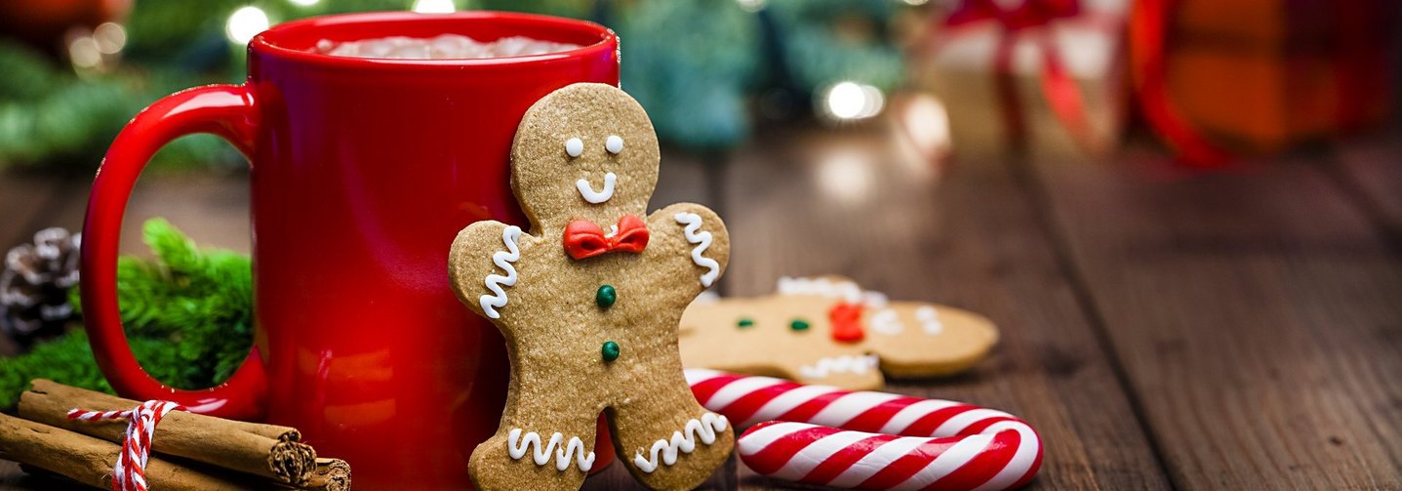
Q1. what depth is the mug handle near (108, 228) at
Report lengths in centimeters.
A1. 42.5

Q2. Distance, the gingerbread man cookie near (833, 336) to the red icing bow tie near (602, 243) (centimeters)?
A2. 12.3

Q3. If you measured straight from the white icing squiggle on second cookie near (830, 291) to the white zigzag icing on leg near (683, 440) with a ruler, what would you get (centimeters)?
A3. 14.7

Q4. Now find how far the mug handle near (108, 228) is from the point at (1355, 376). Report lengths in centimeters.
A4. 31.4

Q5. How far is the point at (1352, 93) located from the point at (1372, 64) (centimeters)?
A5. 1.4

Q6. Range to the red icing bow tie near (602, 243) (centimeters)?
A6. 42.9

Q7. Depth reading at the white icing squiggle on second cookie near (830, 291) (centimeters)?
A7. 58.2

Q8. i need the depth for the white zigzag icing on leg near (683, 440)
Report lengths in centimeters.
A8. 44.4

